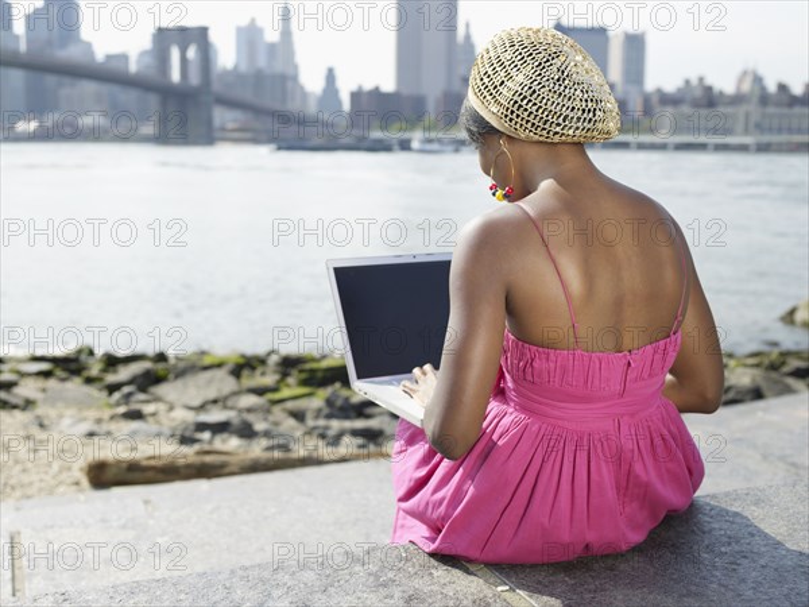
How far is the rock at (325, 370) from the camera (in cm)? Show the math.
Endpoints: (294, 376), (347, 369)
Actual size ≈ 30.8 cm
Size in pixels = √((347 - 294)² + (376 - 369)²) = 53 px
Focal length ≈ 1070 px
Distance from the camera = focal length · actual size / size in pixels = 1070 · 30.8 / 53 = 621.8 cm
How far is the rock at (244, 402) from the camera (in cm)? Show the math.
Endpoints: (224, 401), (270, 405)
Actual size ≈ 24.6 cm
Size in pixels = √((270 - 224)² + (405 - 401)²) = 46 px
Distance from the camera = focal length · actual size / size in pixels = 1070 · 24.6 / 46 = 572.2 cm
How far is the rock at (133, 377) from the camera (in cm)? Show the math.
Endpoints: (103, 381), (156, 375)
Actual size ≈ 32.1 cm
Size in pixels = √((156 - 103)² + (381 - 375)²) = 53 px
Distance from the camera = focal length · actual size / size in pixels = 1070 · 32.1 / 53 = 648.1 cm
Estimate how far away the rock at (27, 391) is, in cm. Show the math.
Endpoints: (12, 389), (44, 389)
Actual size ≈ 19.1 cm
Size in pixels = 44 - 12 = 32 px
Distance from the camera = focal length · actual size / size in pixels = 1070 · 19.1 / 32 = 638.7 cm
